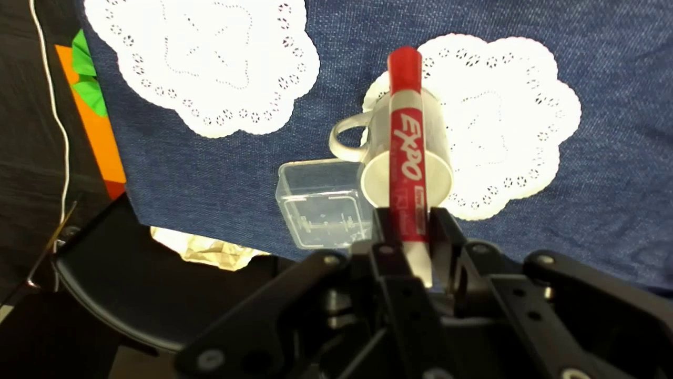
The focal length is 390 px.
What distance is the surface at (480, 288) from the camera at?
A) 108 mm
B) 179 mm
A
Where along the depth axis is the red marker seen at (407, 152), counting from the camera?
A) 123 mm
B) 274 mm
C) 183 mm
C
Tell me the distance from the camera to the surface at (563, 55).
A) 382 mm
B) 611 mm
A
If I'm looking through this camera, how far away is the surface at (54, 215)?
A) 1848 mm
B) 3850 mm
A
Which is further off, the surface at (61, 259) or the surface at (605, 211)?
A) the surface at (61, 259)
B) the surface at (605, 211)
A
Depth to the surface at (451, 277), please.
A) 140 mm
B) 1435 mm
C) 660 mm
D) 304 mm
A
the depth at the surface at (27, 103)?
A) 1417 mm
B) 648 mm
A
